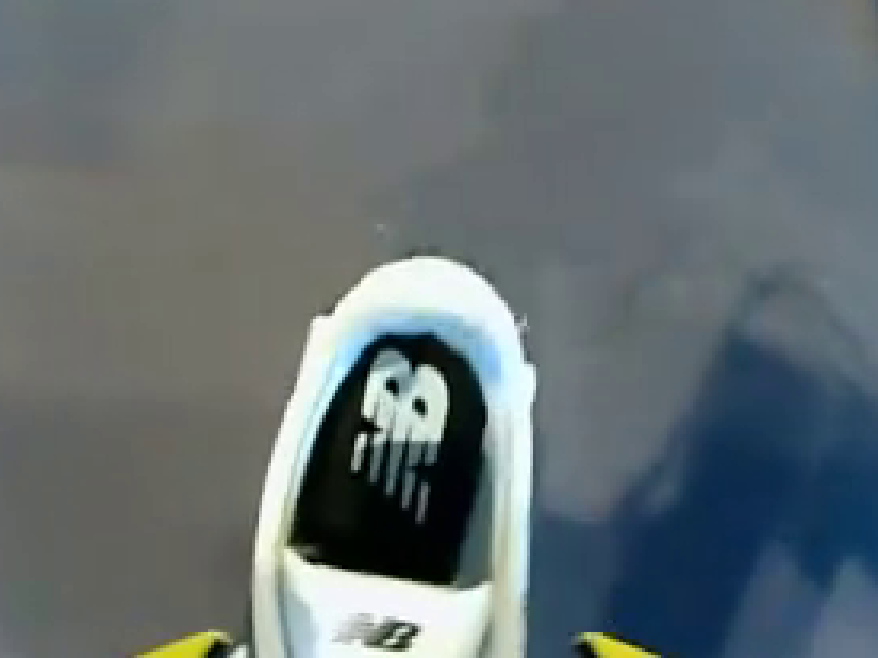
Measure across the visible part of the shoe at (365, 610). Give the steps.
True size ~ 7.7 cm
Opposite edges: (252, 587), (521, 643)
Size in pixels = sqrt((521 - 252)**2 + (643 - 587)**2) = 275 px
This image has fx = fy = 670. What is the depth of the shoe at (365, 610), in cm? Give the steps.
Depth = focal length * true size / size in pixels = 670 * 7.7 / 275 = 18.8 cm
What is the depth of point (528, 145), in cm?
28.2
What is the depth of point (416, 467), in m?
0.235
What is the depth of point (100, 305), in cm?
27.3
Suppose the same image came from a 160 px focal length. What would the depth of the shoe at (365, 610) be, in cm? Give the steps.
Depth = focal length * true size / size in pixels = 160 * 7.7 / 275 = 4.5 cm
